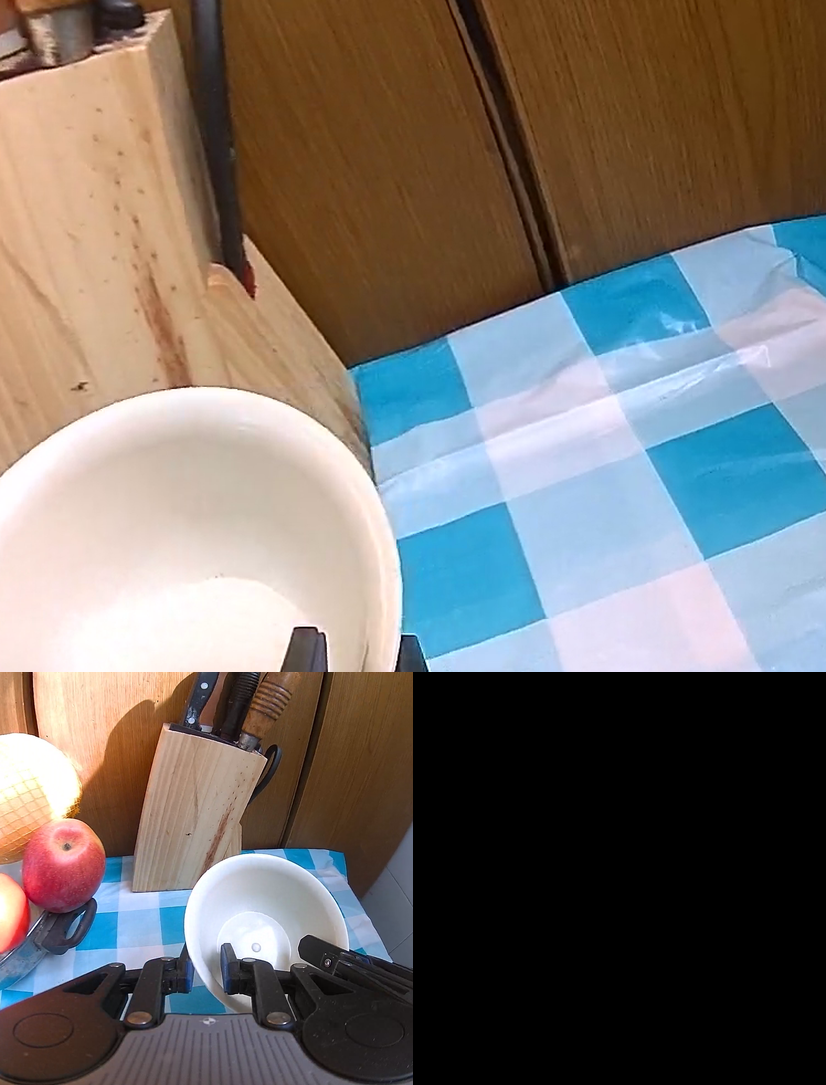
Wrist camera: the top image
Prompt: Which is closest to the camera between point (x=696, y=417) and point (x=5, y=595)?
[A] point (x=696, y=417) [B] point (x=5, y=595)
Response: B

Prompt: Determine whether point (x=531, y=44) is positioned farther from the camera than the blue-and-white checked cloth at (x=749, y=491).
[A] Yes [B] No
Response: A

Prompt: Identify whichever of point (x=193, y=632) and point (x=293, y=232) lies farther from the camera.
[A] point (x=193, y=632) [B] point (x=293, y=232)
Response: B

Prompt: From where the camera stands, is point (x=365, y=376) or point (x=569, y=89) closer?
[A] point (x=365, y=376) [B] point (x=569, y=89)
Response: B

